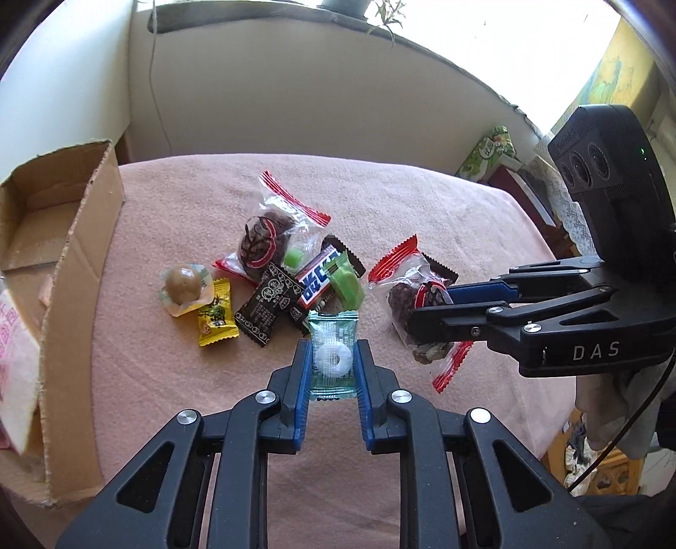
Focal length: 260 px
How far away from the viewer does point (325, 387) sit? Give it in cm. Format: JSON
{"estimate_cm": 11.1}
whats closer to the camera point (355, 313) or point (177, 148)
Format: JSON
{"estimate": "point (355, 313)"}
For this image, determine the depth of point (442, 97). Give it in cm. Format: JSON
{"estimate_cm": 59.8}
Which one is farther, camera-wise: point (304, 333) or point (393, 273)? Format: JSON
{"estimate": "point (304, 333)"}
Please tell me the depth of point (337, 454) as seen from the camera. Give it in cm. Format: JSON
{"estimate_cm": 14.4}
